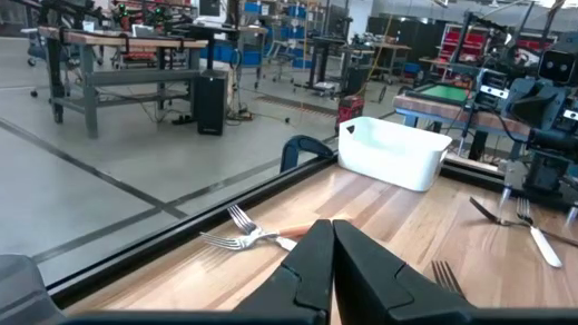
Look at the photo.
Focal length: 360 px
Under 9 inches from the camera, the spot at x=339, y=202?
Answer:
no
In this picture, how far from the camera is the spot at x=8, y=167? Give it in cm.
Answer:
258.4 centimetres
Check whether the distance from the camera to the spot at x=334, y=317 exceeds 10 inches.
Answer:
yes
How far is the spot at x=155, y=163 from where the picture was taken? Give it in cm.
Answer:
297.0 centimetres
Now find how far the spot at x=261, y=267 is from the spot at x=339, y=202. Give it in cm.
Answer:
21.0 centimetres
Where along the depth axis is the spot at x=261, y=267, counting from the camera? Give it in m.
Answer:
0.389 metres
